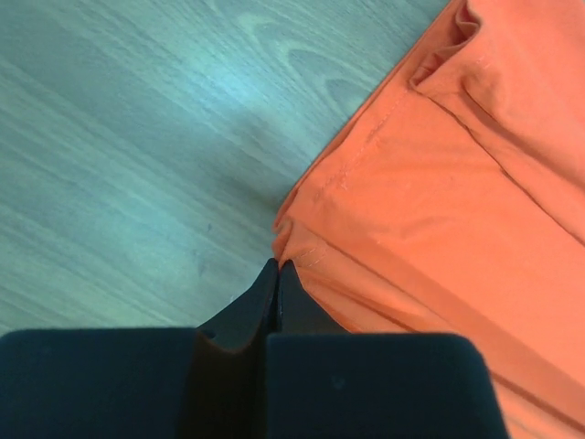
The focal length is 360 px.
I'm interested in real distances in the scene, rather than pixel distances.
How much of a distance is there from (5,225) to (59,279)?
0.132ft

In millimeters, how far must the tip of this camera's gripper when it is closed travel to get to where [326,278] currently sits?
80

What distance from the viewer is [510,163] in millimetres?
225

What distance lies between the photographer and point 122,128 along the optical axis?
0.19 m

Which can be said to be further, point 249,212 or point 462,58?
point 249,212

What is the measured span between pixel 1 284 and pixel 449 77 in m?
0.28

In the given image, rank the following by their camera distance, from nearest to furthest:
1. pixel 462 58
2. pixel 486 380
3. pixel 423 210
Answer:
pixel 486 380 → pixel 462 58 → pixel 423 210

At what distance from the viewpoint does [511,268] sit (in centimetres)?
24.7

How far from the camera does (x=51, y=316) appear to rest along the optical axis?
21.0cm

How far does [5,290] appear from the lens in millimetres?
203

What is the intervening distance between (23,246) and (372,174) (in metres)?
0.20

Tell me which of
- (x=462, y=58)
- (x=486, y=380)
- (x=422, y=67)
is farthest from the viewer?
(x=422, y=67)

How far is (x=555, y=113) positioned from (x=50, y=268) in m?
0.32

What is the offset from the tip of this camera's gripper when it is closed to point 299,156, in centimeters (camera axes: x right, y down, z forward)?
(0.8, -5.5, 5.8)

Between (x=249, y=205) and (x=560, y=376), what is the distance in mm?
277

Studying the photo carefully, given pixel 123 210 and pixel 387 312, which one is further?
pixel 387 312

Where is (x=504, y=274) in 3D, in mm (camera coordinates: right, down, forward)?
(146, 35, 248)

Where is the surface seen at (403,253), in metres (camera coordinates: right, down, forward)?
(0.070, 0.019, 0.232)

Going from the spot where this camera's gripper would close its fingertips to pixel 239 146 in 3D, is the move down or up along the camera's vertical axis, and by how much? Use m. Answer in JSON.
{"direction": "up", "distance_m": 0.060}

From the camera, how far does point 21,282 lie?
203 millimetres

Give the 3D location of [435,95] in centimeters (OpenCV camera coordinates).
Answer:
(8.1, -7.5, 20.6)

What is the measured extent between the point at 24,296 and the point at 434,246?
252 mm

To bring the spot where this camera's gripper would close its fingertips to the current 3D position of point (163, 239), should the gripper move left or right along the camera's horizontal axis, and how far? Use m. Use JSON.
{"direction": "left", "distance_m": 0.071}

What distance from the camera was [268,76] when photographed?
0.19 metres

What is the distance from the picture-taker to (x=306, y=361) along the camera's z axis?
32 millimetres

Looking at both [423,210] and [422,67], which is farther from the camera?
[423,210]

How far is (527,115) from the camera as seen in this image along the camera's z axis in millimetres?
211
